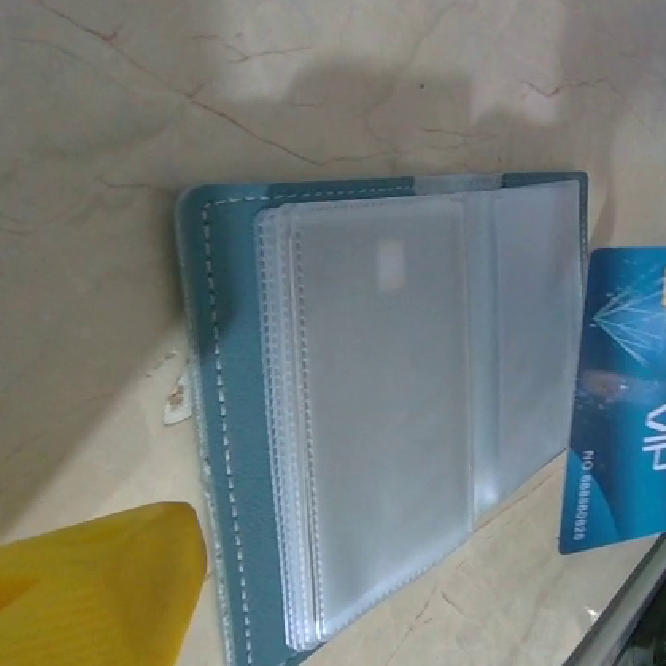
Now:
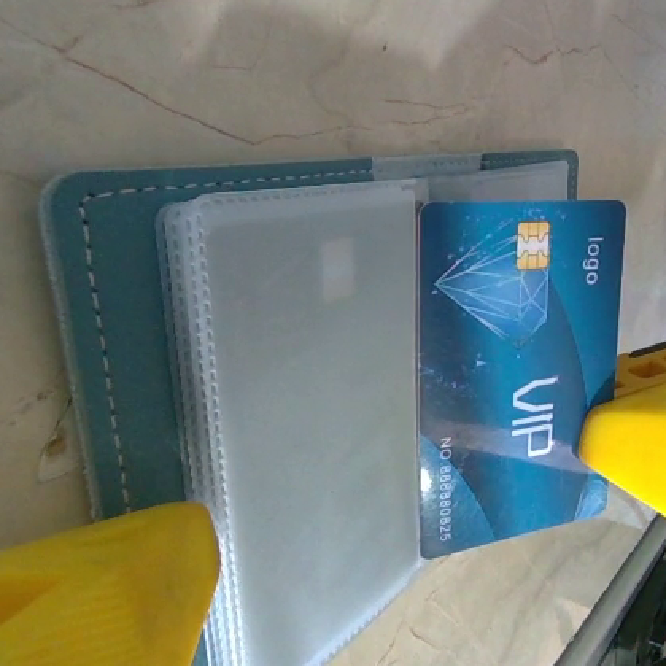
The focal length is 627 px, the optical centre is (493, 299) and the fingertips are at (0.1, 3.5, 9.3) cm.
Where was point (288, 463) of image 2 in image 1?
[354, 422]
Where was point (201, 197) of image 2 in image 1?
[286, 205]
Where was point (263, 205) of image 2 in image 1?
[333, 212]
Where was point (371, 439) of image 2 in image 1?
[427, 410]
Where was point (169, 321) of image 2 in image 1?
[262, 301]
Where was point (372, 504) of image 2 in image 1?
[429, 466]
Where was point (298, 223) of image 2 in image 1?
[359, 227]
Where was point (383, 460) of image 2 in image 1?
[439, 429]
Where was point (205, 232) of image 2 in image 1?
[290, 232]
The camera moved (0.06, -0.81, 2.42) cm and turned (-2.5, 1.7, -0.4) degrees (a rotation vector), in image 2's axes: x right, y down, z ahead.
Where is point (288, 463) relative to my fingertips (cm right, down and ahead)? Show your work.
Same point in image 1: (354, 422)
Lens distortion: small
Corrected for the turn = (354, 422) rotated by (2.5, -1.7, 0.4) degrees = (335, 394)
Shift in y = 394 − 463 = -69 px
Pixels from centre = 394 − 299 = 95 px
Depth = (focal length × move down − pixels from centre × move ahead) / shift = (627 × (-0.81) − 95 × 2.42) / (-69) = (-507.87 − 229.9) / (-69) = -737.77 / (-69) = 10.7 cm
Right of the camera = (x − centre x) × depth / focal length = (288 − 493) × 10.7 / 627 = -3.5 cm
Down from the camera = (y − centre y) × depth / focal length = (463 − 299) × 10.7 / 627 = 2.8 cm
Offset = (right, down, depth) − fingertips = (-3.5, 2.8, 10.7) − (0.1, 3.5, 9.3) = (-3.6, -0.7, 1.4) cm
Between the fingers? no
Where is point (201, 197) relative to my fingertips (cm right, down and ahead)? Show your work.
Same point in image 1: (286, 205)
Lens distortion: small
Corrected for the turn = (286, 205) rotated by (2.5, -1.7, 0.4) degrees = (264, 174)
Shift in x = 264 − 201 = 63 px
Pixels from centre = 264 − 493 = -229 px
Depth = (focal length × move right − pixels from centre × move ahead) / shift = (627 × 0.06 − (-229) × 2.42) / 63 = (37.62 − (-554.18)) / 63 = 591.8 / 63 = 9.4 cm
Right of the camera = (x − centre x) × depth / focal length = (201 − 493) × 9.4 / 627 = -4.4 cm
Down from the camera = (y − centre y) × depth / focal length = (197 − 299) × 9.4 / 627 = -1.5 cm
Offset = (right, down, depth) − fingertips = (-4.4, -1.5, 9.4) − (0.1, 3.5, 9.3) = (-4.5, -5.0, 0.1) cm
Between the fingers? no
